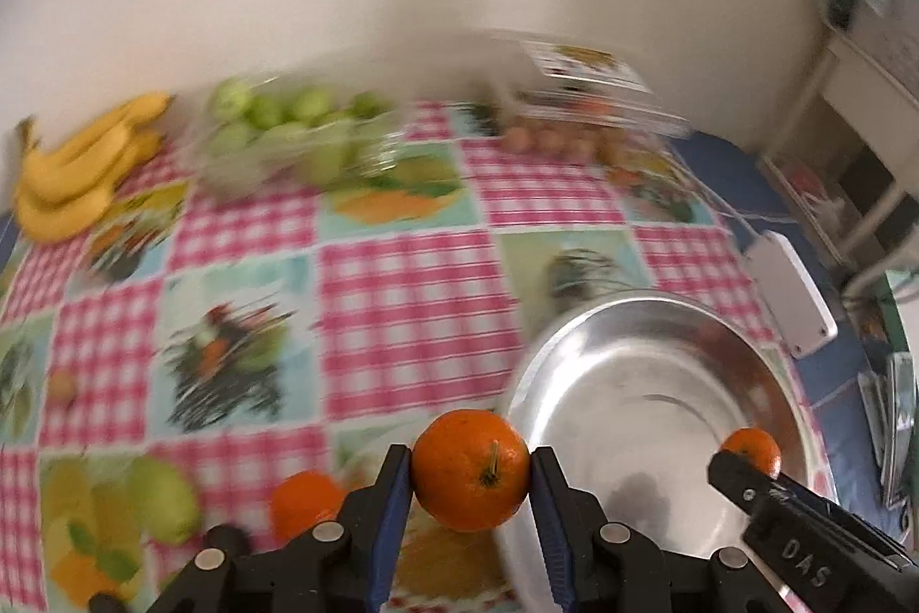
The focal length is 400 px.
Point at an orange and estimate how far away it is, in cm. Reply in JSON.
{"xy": [471, 466], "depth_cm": 10.4}
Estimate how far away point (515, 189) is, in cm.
30.9
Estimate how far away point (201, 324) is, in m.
0.226
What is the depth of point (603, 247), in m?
0.295
